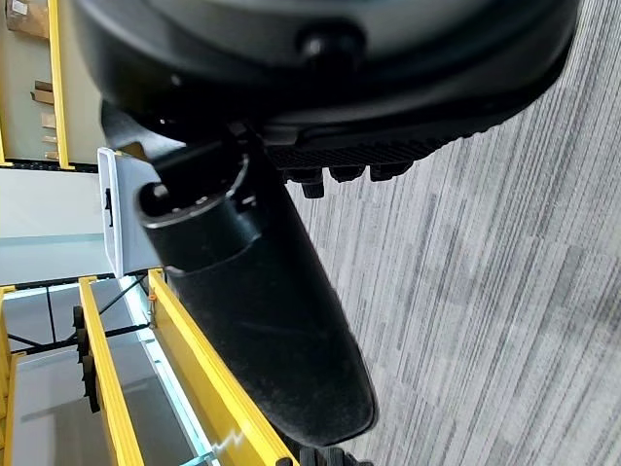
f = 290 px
[INFO] point (436, 249) range from camera: 64 cm
[INFO] Euclidean distance point (560, 369) to point (381, 351): 38 cm
[INFO] depth at point (460, 147): 59 cm
[INFO] point (240, 265) depth from viewpoint: 7 cm
[INFO] point (563, 127) depth (from camera): 47 cm
[INFO] point (507, 151) distance to camera: 53 cm
[INFO] nearest to cam (point (560, 369)|point (381, 351)): point (560, 369)
